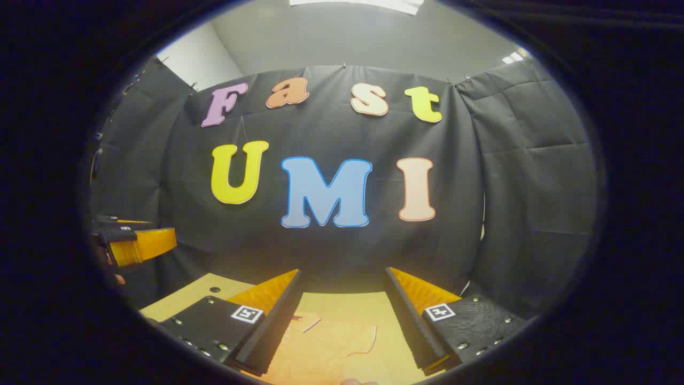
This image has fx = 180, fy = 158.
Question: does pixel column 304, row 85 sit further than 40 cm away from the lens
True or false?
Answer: True

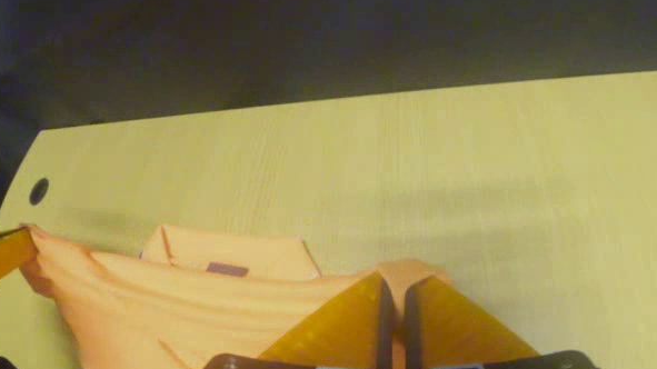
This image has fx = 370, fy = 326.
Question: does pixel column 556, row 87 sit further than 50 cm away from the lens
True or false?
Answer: False

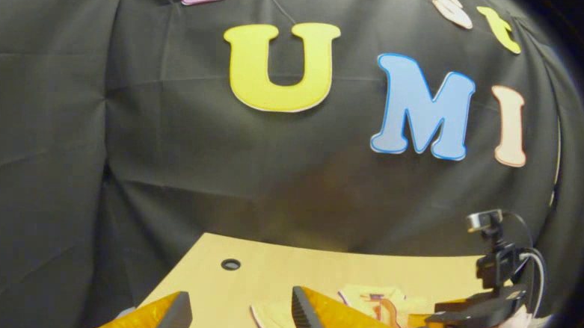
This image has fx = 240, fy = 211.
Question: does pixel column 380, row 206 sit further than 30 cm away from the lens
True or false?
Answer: True

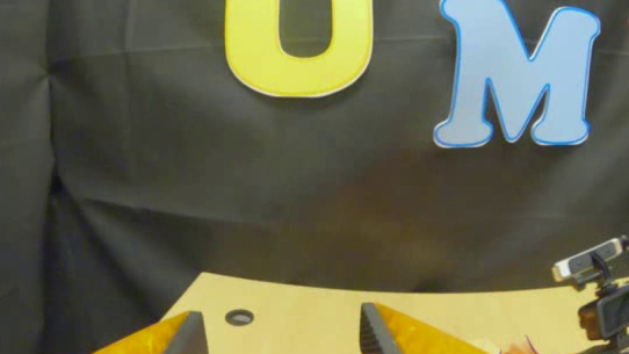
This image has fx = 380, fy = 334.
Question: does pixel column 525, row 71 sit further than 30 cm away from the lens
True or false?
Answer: True

